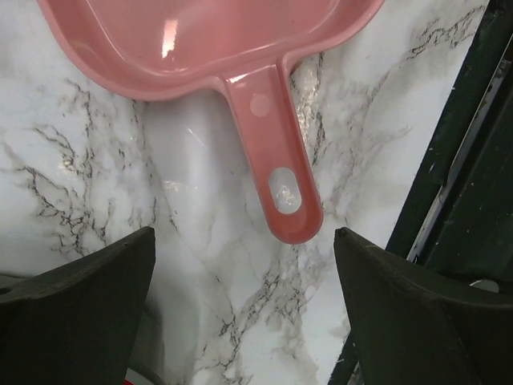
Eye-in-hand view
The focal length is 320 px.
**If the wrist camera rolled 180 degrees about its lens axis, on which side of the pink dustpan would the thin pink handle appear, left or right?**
Left

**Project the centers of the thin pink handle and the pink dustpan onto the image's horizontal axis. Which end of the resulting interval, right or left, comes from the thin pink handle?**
Right

